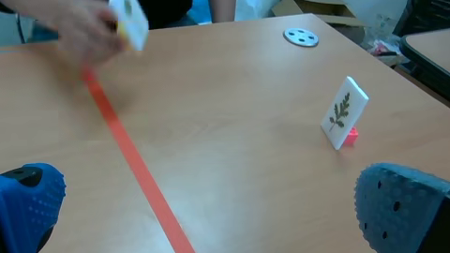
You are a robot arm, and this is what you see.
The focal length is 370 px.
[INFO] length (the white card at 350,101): 3.4 inches
